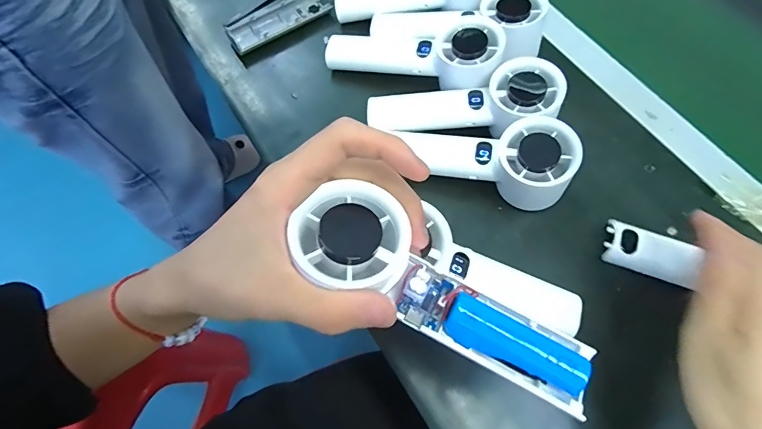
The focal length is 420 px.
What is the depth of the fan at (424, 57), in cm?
37.7
